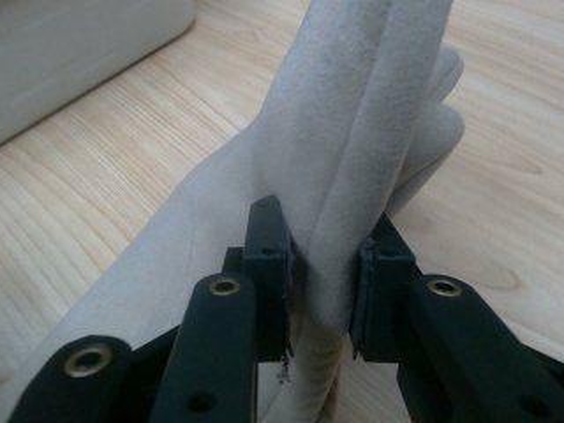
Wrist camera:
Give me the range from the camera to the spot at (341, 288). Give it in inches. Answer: About 3.4 in
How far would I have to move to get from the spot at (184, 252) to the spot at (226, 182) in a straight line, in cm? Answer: About 4.1 cm
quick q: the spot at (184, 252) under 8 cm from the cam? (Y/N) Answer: N
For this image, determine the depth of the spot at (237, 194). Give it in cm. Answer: About 18.8 cm
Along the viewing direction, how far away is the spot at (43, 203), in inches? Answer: About 7.8 in
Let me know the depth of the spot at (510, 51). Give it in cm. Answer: About 24.1 cm
